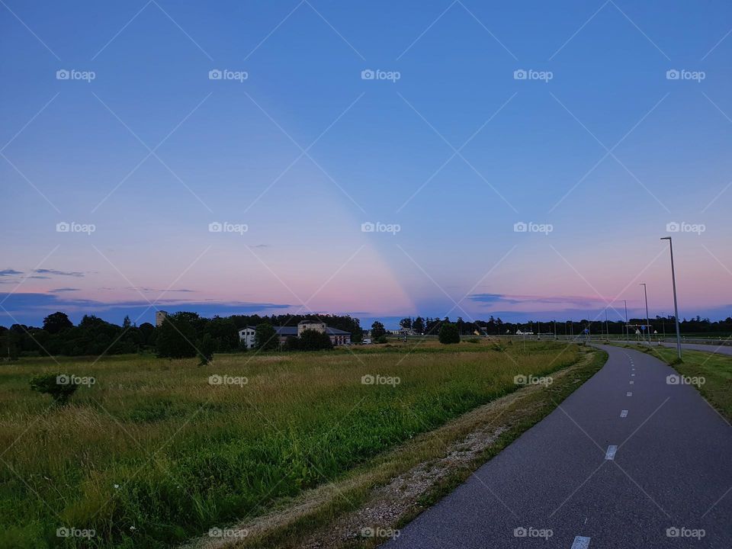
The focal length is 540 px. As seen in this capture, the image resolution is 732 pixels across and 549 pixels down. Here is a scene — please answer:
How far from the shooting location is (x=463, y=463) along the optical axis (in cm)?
830

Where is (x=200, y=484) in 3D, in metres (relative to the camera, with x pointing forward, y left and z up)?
(7.59, 2.31, -2.93)

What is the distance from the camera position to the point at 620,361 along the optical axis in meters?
37.3

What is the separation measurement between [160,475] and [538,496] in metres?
5.06

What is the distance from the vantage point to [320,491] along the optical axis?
292 inches

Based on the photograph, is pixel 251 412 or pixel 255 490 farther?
pixel 251 412

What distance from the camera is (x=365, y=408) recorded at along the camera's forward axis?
45.4 ft

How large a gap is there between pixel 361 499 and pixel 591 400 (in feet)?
38.7

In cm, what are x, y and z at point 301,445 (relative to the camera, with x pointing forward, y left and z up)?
(966, 114, -304)

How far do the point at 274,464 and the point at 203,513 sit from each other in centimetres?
214

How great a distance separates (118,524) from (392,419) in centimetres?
714

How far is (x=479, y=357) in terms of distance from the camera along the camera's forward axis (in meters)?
35.9

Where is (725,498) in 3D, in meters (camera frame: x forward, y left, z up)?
(6.36, -4.20, -2.61)

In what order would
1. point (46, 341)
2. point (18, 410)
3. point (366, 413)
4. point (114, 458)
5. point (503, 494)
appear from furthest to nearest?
1. point (46, 341)
2. point (18, 410)
3. point (366, 413)
4. point (114, 458)
5. point (503, 494)

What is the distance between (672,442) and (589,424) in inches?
90.0

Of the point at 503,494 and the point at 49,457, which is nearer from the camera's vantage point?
the point at 503,494

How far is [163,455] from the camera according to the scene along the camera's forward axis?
9.32 metres

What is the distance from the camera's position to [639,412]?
13695mm

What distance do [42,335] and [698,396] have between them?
3024 inches

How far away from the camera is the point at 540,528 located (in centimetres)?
545

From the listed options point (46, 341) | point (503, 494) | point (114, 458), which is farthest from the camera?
point (46, 341)

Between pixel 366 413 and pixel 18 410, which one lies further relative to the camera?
pixel 18 410

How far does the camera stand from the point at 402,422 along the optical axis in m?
12.2
